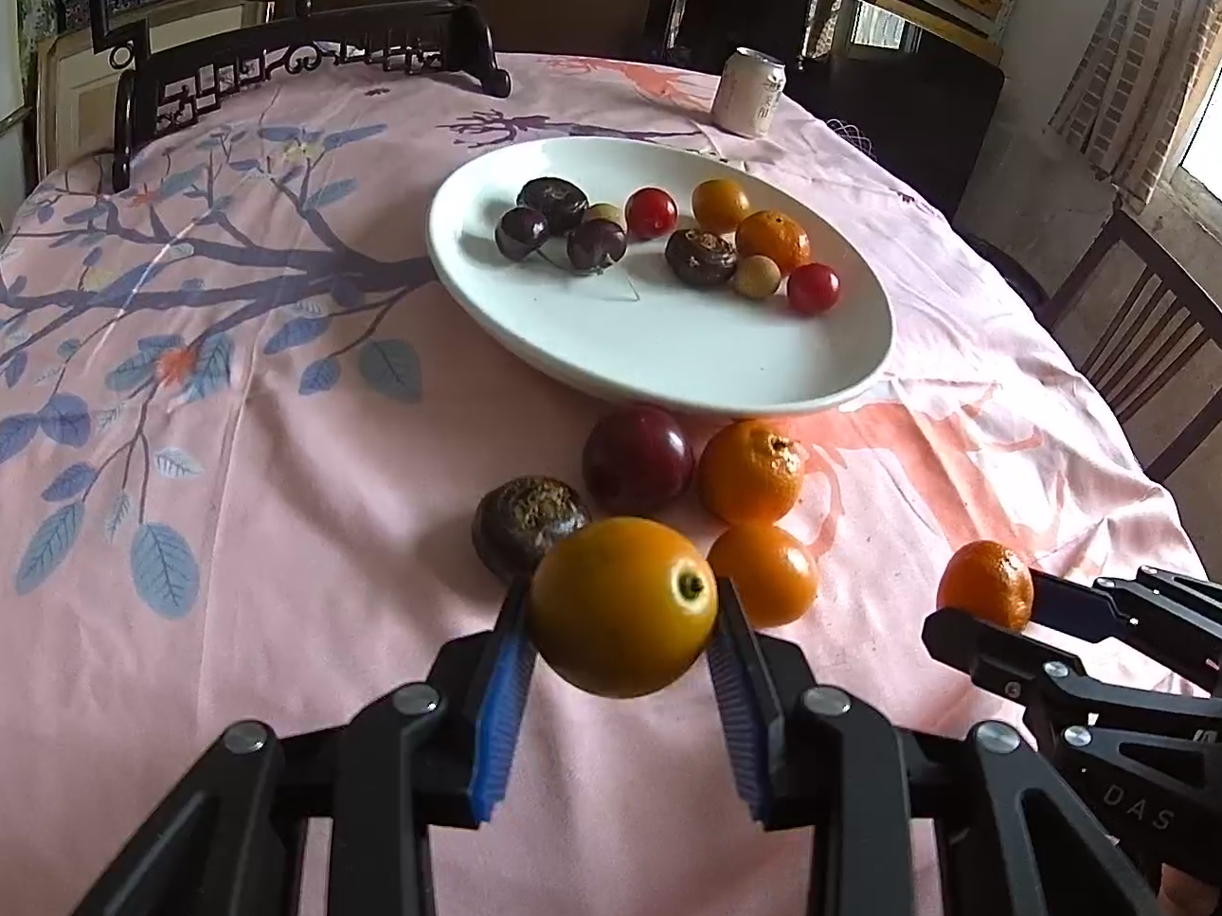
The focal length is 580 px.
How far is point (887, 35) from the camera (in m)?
1.038
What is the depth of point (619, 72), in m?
0.619
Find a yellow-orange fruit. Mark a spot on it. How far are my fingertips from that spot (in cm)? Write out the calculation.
Where the fingertips would meet: pixel (617, 593), depth: about 13.1 cm
Yellow-orange fruit: pixel (623, 603), depth: about 9.5 cm
Ahead = object depth - fingertip depth = 9.5 - 13.1 = -3.6 cm
Right of the fingertips: about 0.1 cm
Down from the fingertips: about -0.8 cm
Distance = sqrt(ahead^2 + right^2 + down^2) = sqrt((-3.6)^2 + 0.1^2 + (-0.8)^2) = 3.7 cm
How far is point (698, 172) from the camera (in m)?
0.374
